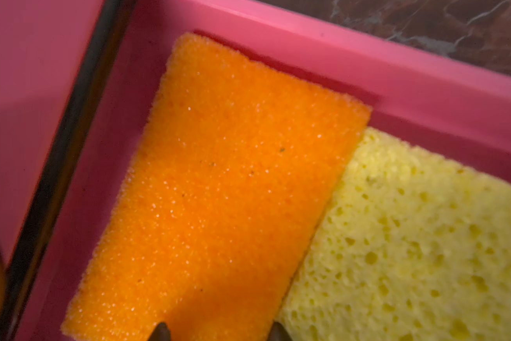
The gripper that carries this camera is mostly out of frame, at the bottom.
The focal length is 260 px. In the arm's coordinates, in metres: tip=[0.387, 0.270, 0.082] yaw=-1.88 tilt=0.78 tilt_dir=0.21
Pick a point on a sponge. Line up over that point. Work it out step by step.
Sponge: pixel (439, 309)
Going straight down, the gripper lands at: (218, 333)
Gap right in the image: about 0.070 m
Gap up in the image: about 0.012 m
Image right, in the arm's axes = (cos(yaw), sin(yaw)) = (cos(-1.88), sin(-1.88)) = (-0.304, -0.953)
Image up, in the arm's axes = (-sin(yaw), cos(yaw)) = (0.953, -0.304)
Move = gap right * image right + gap up * image up = 0.070 * (-0.304, -0.953) + 0.012 * (0.953, -0.304) = (-0.010, -0.070) m
Goal = tip + move = (0.387, 0.270) + (-0.010, -0.070) = (0.377, 0.200) m
Length of the move = sqrt((-0.010)^2 + (-0.070)^2) = 0.071 m
Lined up to begin with (within 0.02 m)? 0.071 >= 0.02, so no
